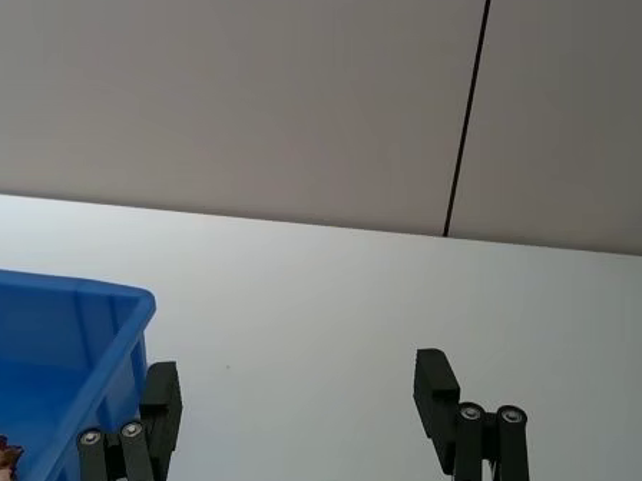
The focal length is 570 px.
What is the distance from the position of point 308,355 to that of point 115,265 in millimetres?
203

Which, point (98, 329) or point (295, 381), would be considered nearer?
point (98, 329)

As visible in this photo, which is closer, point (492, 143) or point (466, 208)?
point (492, 143)

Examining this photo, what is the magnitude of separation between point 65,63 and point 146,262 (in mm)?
216

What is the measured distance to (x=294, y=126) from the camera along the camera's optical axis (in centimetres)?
53.9

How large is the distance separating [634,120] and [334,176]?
267mm

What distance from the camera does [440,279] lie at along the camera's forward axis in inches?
19.95

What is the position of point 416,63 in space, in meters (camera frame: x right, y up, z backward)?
(0.083, 0.155, -0.497)

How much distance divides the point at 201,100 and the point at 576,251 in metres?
0.389

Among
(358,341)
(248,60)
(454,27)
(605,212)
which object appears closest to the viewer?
(358,341)

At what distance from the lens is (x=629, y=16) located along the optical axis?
461 mm

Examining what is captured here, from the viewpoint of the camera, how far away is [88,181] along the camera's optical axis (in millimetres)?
594

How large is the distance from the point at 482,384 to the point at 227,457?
183mm

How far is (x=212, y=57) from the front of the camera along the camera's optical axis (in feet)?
1.686

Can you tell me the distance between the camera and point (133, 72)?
0.528 meters

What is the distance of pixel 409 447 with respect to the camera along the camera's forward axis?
35.2 cm

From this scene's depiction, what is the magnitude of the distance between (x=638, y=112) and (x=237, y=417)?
41.7 centimetres

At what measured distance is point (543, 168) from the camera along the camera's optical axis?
532mm

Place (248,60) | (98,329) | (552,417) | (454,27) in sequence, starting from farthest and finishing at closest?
(248,60) → (454,27) → (552,417) → (98,329)

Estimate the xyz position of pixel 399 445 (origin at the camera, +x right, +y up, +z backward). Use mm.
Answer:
(47, -126, -352)

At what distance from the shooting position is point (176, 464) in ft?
1.078

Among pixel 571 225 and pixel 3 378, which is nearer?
pixel 3 378

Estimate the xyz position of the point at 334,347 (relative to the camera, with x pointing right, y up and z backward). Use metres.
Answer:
(0.010, -0.080, -0.425)
